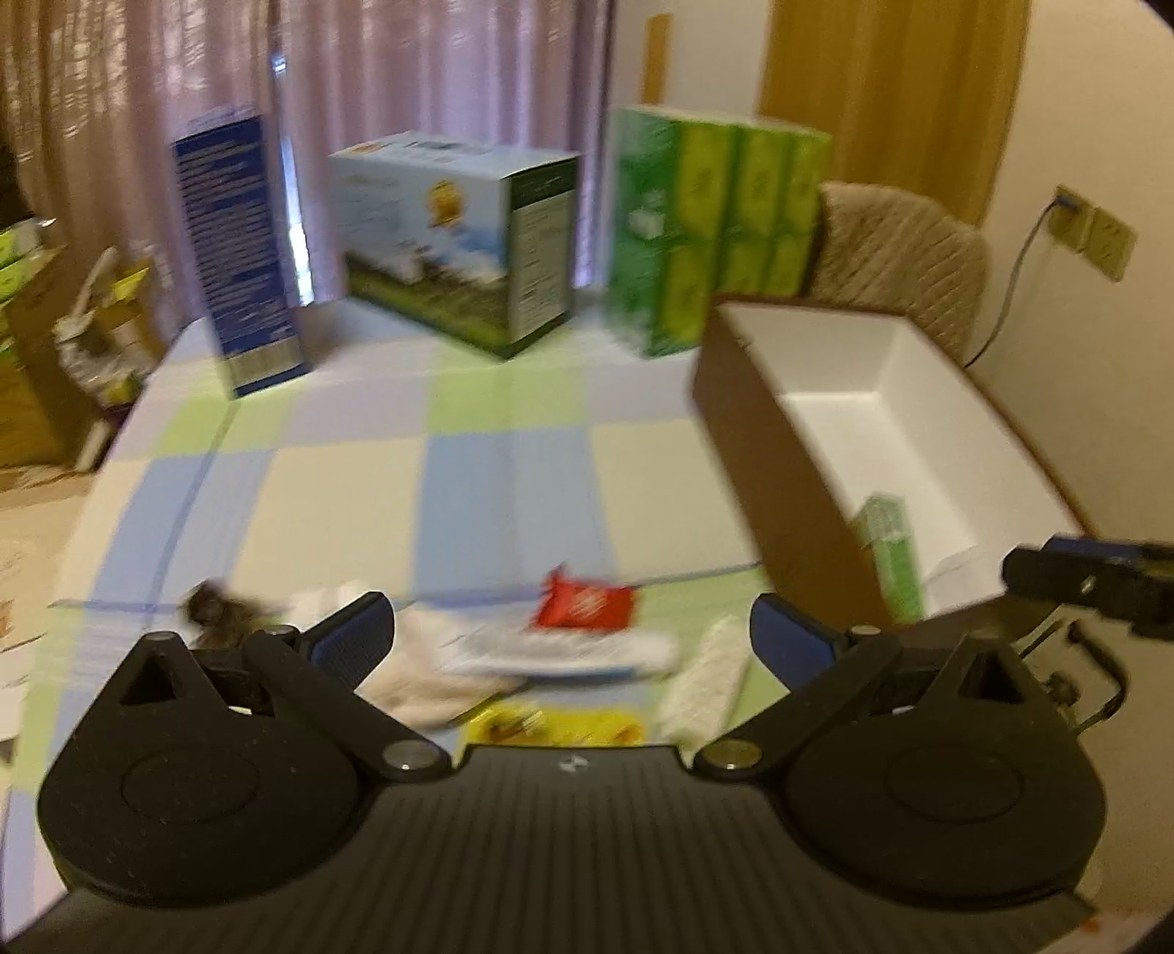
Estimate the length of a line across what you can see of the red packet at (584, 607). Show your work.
Physical span ≈ 6.4 cm
Opposite edges: (541, 596), (632, 621)
Apparent span = √((632 - 541)² + (621 - 596)²) = 94 px
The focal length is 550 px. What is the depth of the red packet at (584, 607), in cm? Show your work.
Distance from the camera = focal length · physical span / apparent span = 550 · 6.4 / 94 = 37.4 cm
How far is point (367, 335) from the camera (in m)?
0.598
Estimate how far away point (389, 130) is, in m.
1.186
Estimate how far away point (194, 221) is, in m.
0.366
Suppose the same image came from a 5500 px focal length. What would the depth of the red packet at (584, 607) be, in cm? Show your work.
Distance from the camera = focal length · physical span / apparent span = 5500 · 6.4 / 94 = 374.5 cm
